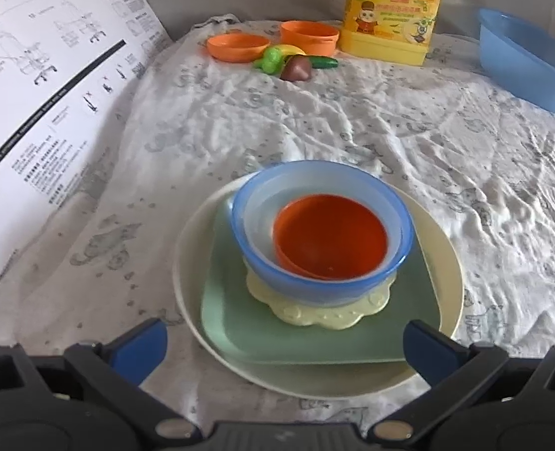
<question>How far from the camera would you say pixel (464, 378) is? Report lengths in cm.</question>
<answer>8</answer>
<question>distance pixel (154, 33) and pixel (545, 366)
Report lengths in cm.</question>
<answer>73</answer>
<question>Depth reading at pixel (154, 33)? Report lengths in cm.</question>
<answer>61</answer>
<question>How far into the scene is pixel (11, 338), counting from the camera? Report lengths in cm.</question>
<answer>20</answer>
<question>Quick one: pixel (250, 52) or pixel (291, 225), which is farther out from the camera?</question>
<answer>pixel (250, 52)</answer>
